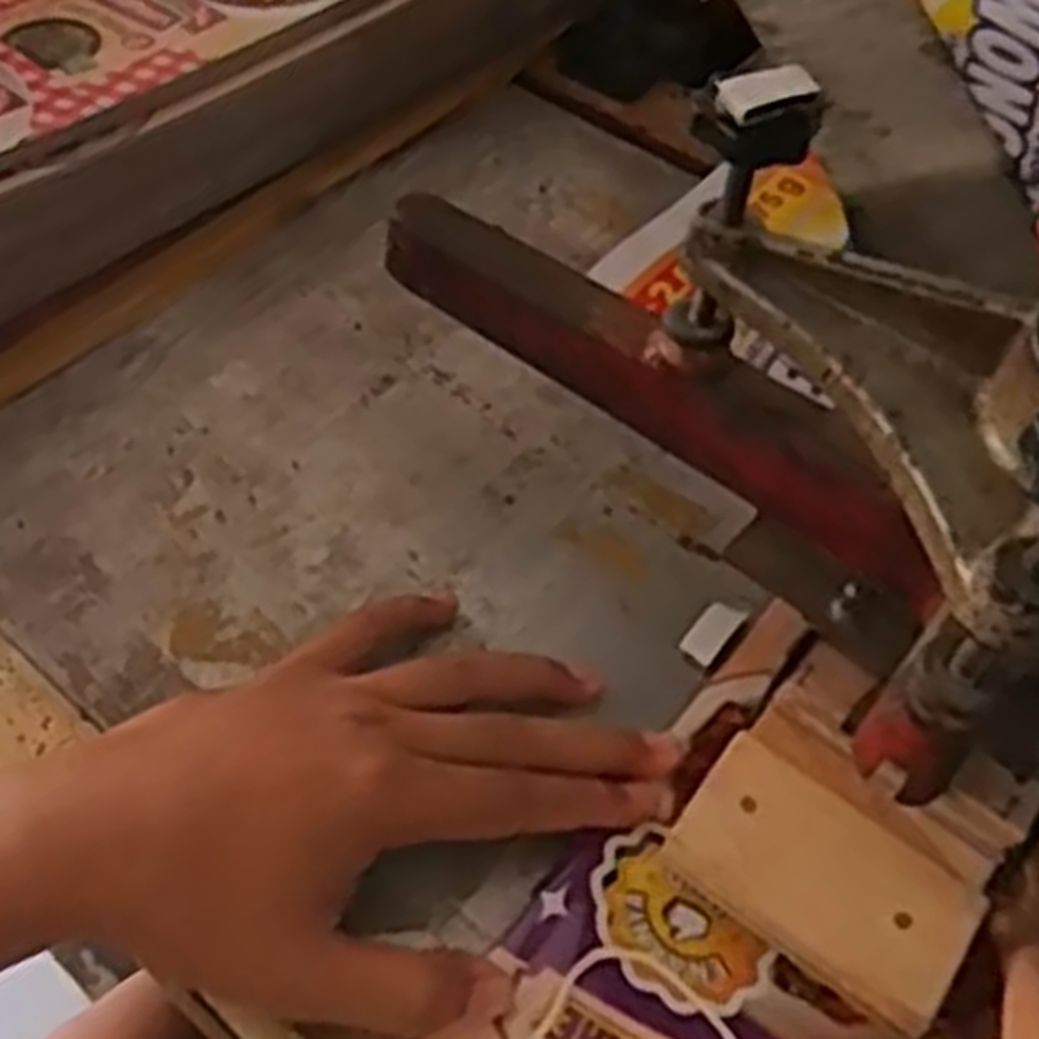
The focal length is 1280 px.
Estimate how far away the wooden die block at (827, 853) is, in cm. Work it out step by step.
Opposite edges: (707, 775), (966, 959)
True size ~ 9.2 cm
Apparent size = sqrt((966 - 707)**2 + (959 - 775)**2) = 318 px
Depth = focal length * true size / apparent size = 1280 * 9.2 / 318 = 37.0 cm
